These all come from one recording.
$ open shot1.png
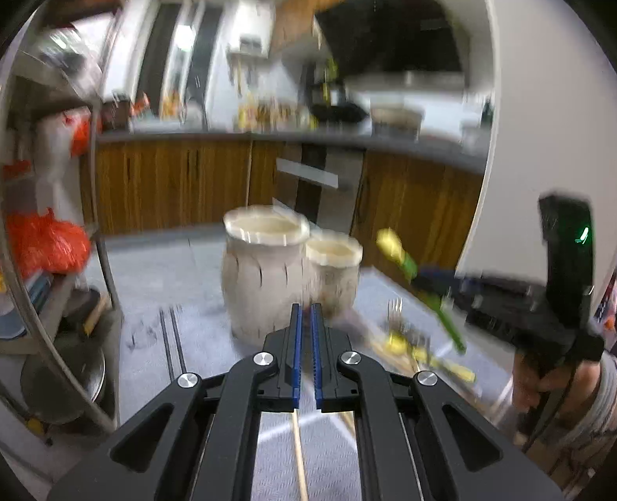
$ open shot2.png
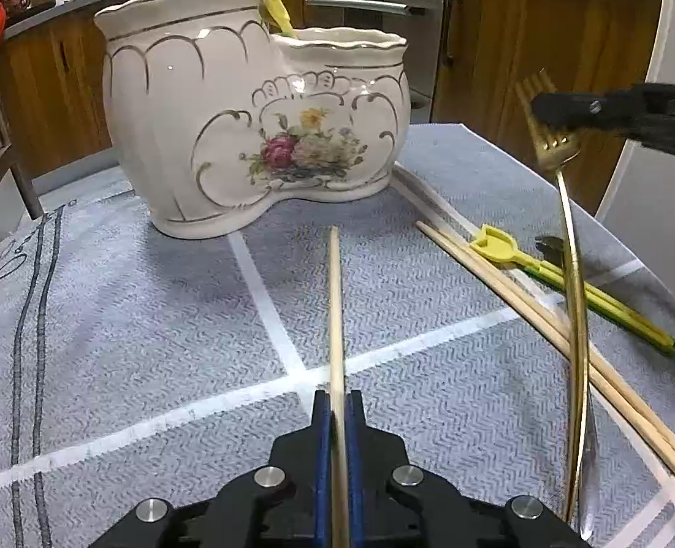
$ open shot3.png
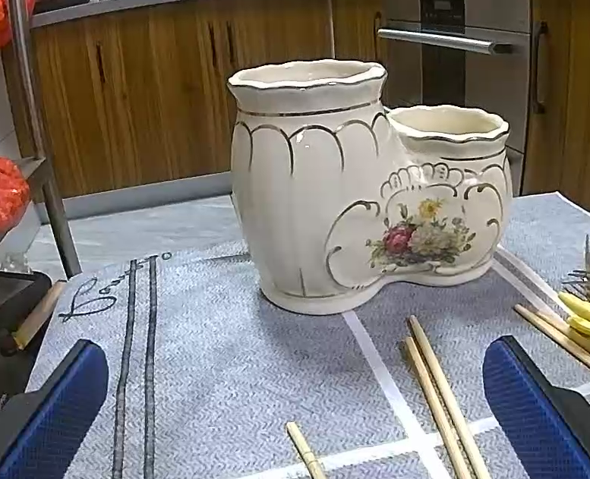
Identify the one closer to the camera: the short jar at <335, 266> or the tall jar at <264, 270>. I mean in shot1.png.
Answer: the tall jar
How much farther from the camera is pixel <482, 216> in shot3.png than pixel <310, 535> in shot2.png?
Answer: 19.3 cm
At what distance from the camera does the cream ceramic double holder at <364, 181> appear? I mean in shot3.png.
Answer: approx. 22.7 cm
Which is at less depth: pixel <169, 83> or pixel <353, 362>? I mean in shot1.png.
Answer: pixel <353, 362>
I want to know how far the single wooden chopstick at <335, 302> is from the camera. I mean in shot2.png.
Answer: approx. 16.5 cm
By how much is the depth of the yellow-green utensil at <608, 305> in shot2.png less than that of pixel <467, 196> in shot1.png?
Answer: 29.1 cm
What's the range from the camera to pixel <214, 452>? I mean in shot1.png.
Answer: approx. 3.8 cm
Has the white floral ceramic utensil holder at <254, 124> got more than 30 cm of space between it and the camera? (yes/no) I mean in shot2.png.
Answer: no
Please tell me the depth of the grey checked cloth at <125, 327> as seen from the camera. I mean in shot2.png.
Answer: approx. 15.1 cm
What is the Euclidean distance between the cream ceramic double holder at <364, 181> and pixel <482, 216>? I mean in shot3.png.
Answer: approx. 7.8 cm
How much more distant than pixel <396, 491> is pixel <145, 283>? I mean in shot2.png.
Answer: approx. 10.4 cm
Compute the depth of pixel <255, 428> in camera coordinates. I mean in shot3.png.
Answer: approx. 19.5 cm
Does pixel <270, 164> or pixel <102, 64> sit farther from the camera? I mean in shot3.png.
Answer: pixel <102, 64>
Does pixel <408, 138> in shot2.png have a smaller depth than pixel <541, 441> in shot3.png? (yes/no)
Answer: no
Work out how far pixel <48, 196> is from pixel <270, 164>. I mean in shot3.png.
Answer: approx. 78.6 cm
